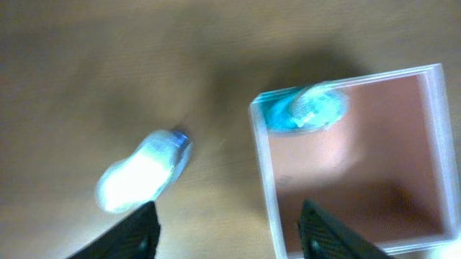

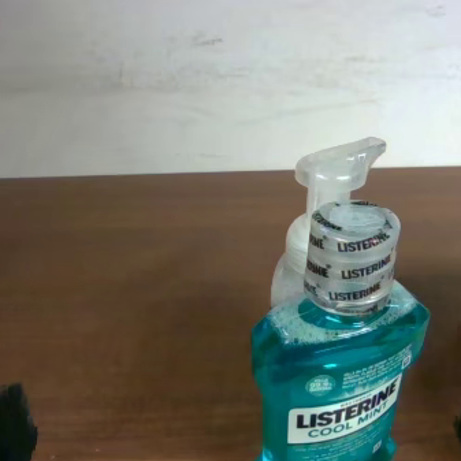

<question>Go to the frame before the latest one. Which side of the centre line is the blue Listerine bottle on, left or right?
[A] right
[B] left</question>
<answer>B</answer>
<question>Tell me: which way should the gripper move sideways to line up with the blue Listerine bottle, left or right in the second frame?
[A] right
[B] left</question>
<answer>A</answer>
